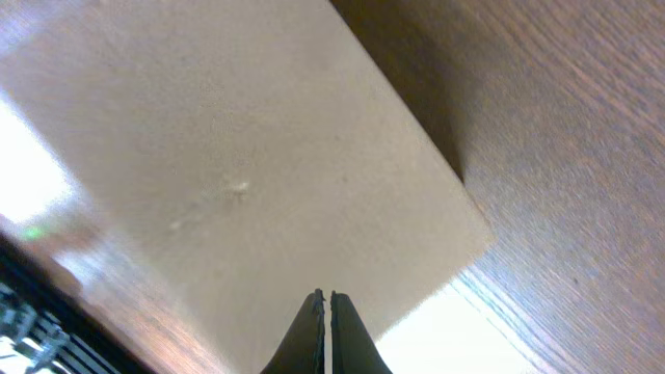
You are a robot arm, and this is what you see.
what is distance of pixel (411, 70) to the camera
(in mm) 248
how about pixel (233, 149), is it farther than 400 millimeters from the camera No
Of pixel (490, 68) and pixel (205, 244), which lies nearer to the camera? pixel (205, 244)
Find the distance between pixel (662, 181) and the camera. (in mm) 229
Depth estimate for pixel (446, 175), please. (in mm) 164
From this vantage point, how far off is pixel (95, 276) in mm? 375
